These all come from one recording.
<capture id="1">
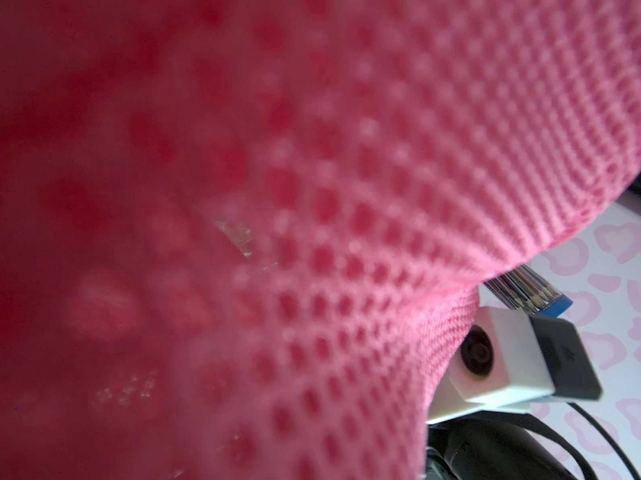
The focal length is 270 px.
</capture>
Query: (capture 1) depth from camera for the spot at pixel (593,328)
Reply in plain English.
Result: Roughly 550 mm from the viewpoint.
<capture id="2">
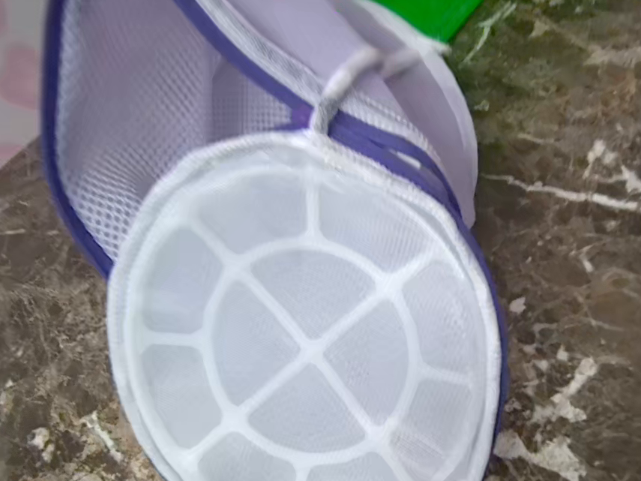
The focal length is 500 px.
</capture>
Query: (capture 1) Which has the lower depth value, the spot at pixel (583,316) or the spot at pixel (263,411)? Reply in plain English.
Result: The spot at pixel (263,411).
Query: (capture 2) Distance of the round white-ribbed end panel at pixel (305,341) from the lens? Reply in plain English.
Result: Close to 221 mm.
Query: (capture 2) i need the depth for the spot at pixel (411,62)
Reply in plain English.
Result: Estimated at 260 mm.
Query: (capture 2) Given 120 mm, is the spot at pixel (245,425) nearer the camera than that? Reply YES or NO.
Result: NO
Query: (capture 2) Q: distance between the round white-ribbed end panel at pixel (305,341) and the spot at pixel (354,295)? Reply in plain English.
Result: I get 32 mm.
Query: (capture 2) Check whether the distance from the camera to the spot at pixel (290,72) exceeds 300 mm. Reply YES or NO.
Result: NO
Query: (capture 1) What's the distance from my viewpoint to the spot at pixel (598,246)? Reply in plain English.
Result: Roughly 537 mm.
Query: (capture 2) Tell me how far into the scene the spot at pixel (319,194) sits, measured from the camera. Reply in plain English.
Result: Close to 198 mm.
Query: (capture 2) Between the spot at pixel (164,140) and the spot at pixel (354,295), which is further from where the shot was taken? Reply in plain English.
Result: the spot at pixel (164,140)
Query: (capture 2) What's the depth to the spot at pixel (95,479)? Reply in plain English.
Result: It's 300 mm away.
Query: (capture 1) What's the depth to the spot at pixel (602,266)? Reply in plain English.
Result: The depth is 537 mm.
